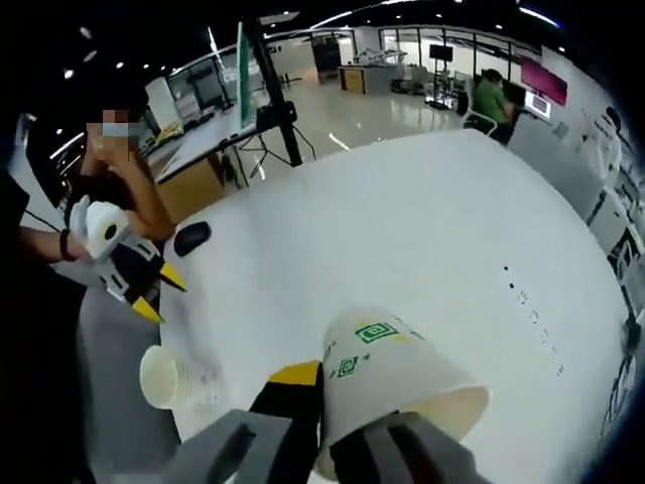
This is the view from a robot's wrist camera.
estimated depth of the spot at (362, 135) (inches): 86.2
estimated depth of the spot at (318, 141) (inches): 86.7
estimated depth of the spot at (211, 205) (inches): 19.1
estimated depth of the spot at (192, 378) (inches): 6.9
